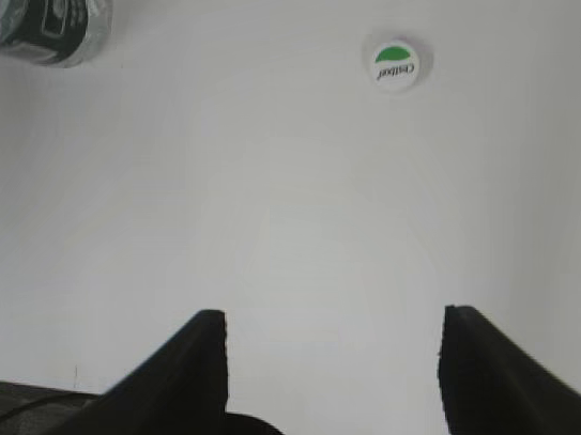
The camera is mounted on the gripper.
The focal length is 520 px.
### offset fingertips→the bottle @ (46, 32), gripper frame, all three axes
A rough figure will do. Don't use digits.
six inches to the left / two inches up / nine inches forward

